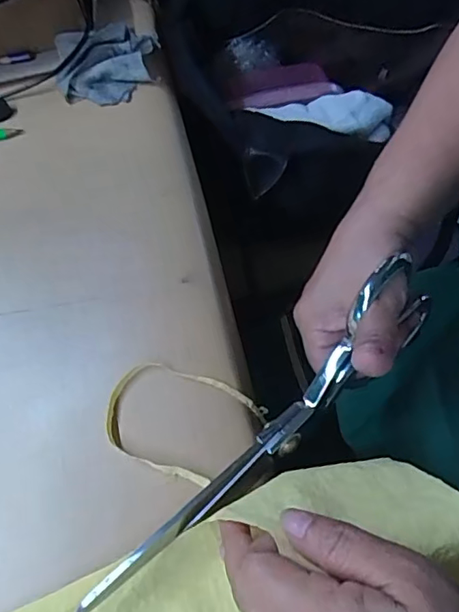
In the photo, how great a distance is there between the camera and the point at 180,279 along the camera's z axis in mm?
342

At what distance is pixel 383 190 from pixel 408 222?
0.022 m

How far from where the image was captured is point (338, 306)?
284 millimetres

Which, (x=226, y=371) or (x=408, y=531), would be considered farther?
(x=226, y=371)

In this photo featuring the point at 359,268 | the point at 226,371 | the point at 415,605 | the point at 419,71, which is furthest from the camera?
the point at 419,71

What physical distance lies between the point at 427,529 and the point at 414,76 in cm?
51.4

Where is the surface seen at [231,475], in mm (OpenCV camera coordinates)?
(1, 83, 270)

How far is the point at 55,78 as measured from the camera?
43.3cm

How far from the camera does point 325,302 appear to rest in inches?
11.42

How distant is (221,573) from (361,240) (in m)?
0.182

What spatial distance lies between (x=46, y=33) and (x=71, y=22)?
24mm

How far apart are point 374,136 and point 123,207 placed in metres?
0.254

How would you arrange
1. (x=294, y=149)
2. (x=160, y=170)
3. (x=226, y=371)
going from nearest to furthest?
(x=226, y=371) → (x=160, y=170) → (x=294, y=149)

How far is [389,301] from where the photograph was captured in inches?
10.36

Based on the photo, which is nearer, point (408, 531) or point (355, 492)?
point (408, 531)

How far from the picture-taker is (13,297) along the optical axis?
13.76 inches

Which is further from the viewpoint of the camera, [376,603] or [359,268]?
[359,268]

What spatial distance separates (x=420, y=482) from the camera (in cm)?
25.4

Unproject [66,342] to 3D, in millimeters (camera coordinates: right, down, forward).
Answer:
(-100, 21, 330)

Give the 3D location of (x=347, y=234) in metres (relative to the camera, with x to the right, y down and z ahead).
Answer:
(0.064, -0.040, 0.289)

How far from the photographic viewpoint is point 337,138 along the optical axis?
17.88 inches

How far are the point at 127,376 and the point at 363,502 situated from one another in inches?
5.65

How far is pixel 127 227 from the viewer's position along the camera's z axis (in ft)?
1.206
